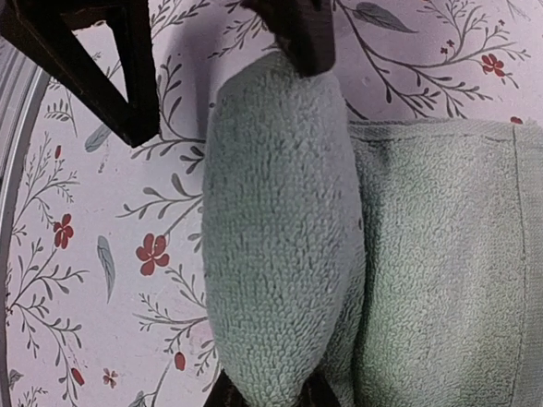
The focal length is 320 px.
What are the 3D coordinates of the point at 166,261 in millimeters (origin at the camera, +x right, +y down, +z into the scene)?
(-45, 25, 128)

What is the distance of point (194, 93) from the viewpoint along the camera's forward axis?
0.456 ft

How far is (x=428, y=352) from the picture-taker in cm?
8.2

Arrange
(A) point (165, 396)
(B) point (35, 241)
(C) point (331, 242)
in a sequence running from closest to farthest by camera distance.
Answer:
1. (C) point (331, 242)
2. (A) point (165, 396)
3. (B) point (35, 241)

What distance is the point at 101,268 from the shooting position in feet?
0.443

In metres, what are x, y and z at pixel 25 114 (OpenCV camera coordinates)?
(-0.176, -0.065, 0.172)

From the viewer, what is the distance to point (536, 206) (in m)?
0.081

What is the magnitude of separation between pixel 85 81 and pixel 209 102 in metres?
0.060

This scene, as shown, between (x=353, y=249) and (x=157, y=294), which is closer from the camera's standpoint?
(x=353, y=249)

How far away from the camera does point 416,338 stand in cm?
8.4

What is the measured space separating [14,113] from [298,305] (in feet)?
0.807

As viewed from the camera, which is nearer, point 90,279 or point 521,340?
point 521,340

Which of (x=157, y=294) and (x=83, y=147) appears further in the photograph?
(x=83, y=147)

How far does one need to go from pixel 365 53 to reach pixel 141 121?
0.097m

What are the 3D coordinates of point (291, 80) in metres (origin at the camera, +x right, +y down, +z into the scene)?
(0.005, -0.030, 0.074)

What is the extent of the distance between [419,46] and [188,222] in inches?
5.06

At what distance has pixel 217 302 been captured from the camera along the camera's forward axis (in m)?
0.074

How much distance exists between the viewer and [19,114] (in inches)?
6.86

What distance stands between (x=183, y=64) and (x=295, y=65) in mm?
98

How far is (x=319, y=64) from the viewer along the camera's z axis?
0.066 meters

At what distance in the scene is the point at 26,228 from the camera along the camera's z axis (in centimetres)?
15.3

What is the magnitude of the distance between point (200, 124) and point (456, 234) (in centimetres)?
11.1

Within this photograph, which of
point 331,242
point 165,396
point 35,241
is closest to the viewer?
point 331,242
